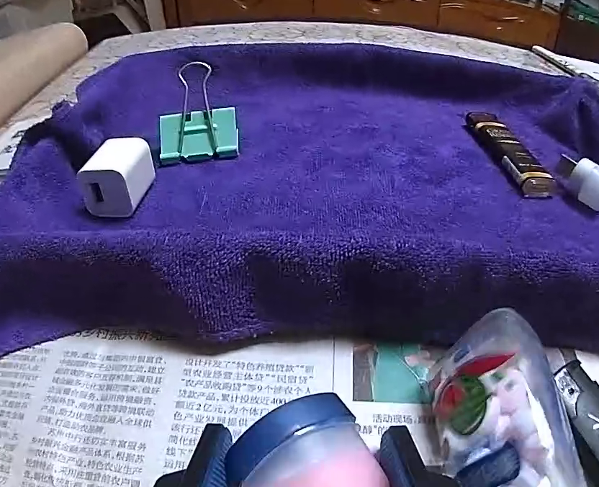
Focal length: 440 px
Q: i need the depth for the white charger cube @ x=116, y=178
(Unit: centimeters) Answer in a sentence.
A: The white charger cube @ x=116, y=178 lies at roughly 18.1 cm from the camera.
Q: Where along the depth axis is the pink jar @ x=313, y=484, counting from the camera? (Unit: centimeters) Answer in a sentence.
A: In camera coordinates, the pink jar @ x=313, y=484 has a depth of 9.2 cm.
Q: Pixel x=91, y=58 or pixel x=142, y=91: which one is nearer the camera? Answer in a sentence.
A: Between pixel x=91, y=58 and pixel x=142, y=91, the lens is nearest to pixel x=142, y=91.
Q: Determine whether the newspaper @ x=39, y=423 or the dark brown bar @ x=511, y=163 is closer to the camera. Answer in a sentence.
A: Of the dark brown bar @ x=511, y=163 and the newspaper @ x=39, y=423, the one nearer the lens is the newspaper.
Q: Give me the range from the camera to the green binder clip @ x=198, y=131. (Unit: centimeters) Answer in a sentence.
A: Relative to the camera, the green binder clip @ x=198, y=131 sits at a depth of 22.6 cm.
